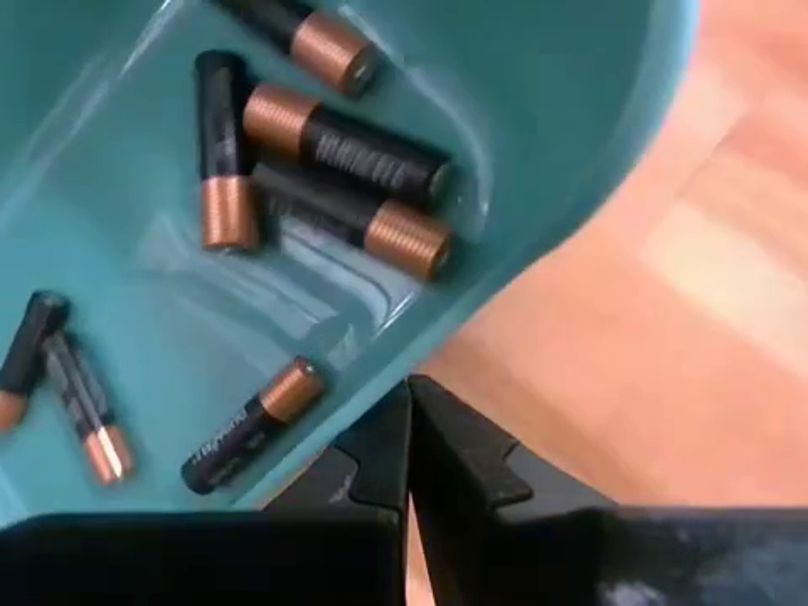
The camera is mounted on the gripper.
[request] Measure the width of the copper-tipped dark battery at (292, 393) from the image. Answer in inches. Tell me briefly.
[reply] 0.4 inches wide.
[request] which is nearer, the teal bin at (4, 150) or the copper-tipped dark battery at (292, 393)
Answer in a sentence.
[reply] The copper-tipped dark battery is nearer the lens.
